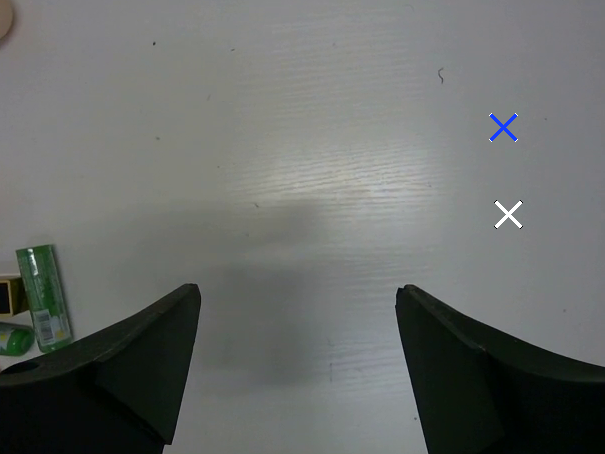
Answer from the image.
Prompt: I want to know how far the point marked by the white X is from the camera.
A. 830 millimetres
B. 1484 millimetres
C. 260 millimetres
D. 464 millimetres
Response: C.

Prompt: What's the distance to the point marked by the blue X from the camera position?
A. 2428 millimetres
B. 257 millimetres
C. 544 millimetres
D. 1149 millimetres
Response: B.

